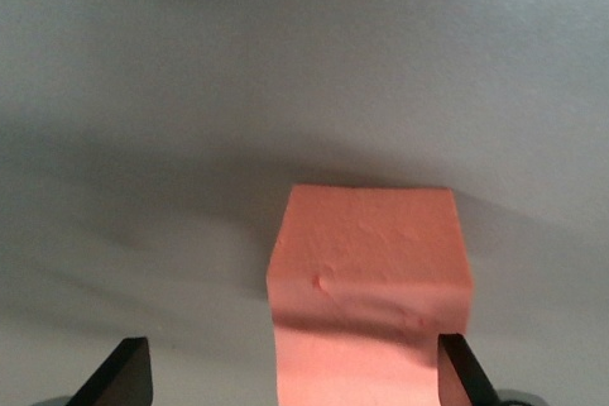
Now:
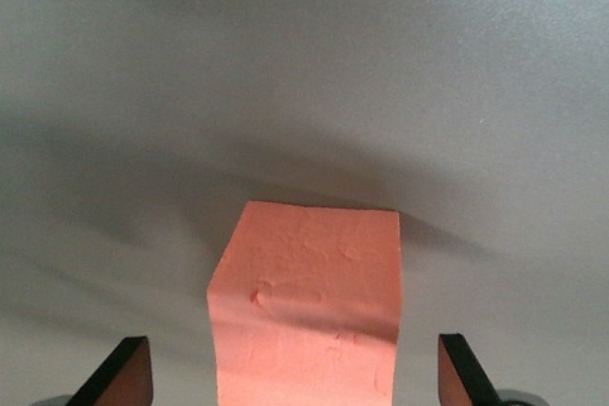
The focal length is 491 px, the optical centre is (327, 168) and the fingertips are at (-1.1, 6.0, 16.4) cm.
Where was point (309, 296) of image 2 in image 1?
[373, 278]
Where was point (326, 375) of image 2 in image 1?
[392, 359]
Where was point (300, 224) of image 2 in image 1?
[351, 206]
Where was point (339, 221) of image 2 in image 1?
[391, 201]
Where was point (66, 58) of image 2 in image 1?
[97, 58]
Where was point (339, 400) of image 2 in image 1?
[406, 384]
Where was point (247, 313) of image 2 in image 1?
[309, 299]
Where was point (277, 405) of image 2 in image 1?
[340, 392]
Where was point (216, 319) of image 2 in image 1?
[276, 307]
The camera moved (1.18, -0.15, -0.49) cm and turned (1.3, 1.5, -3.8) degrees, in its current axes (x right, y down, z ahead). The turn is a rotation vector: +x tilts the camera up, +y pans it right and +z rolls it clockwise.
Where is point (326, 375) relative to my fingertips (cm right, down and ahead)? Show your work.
Same point in image 1: (392, 359)
Lens distortion: small
With the camera's turn undone = (392, 359) rotated by (-1.3, -1.5, 3.8) degrees = (366, 375)
Shift in x = 366 - 326 = 40 px
Pixels from centre = 366 - 327 = 39 px
Depth = (focal length · move right - pixels from centre · move ahead) / shift = (491 · 1.18 - 39 · (-0.49)) / 40 = (579.38 - (-19.11)) / 40 = 598.49 / 40 = 15.0 cm
Right of the camera = (x - centre x) · depth / focal length = (326 - 327) · 15.0 / 491 = 0.0 cm
Down from the camera = (y - centre y) · depth / focal length = (375 - 168) · 15.0 / 491 = 6.3 cm
From the fingertips = (right, down, depth) - fingertips = (0.0, 6.3, 15.0) - (-1.1, 6.0, 16.4) = (1.1, 0.3, -1.4) cm
Between the fingers? yes
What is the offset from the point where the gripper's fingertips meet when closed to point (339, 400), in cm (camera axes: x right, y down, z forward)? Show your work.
Same point in image 1: (406, 384)
Lens distortion: small
With the camera's turn undone = (406, 384) rotated by (-1.3, -1.5, 3.8) degrees = (379, 401)
Shift in x = 379 - 339 = 40 px
Pixels from centre = 379 - 327 = 52 px
Depth = (focal length · move right - pixels from centre · move ahead) / shift = (491 · 1.18 - 52 · (-0.49)) / 40 = (579.38 - (-25.48)) / 40 = 604.86 / 40 = 15.1 cm
Right of the camera = (x - centre x) · depth / focal length = (339 - 327) · 15.1 / 491 = 0.4 cm
Down from the camera = (y - centre y) · depth / focal length = (400 - 168) · 15.1 / 491 = 7.1 cm
From the fingertips = (right, down, depth) - fingertips = (0.4, 7.1, 15.1) - (-1.1, 6.0, 16.4) = (1.5, 1.1, -1.3) cm
Between the fingers? maybe
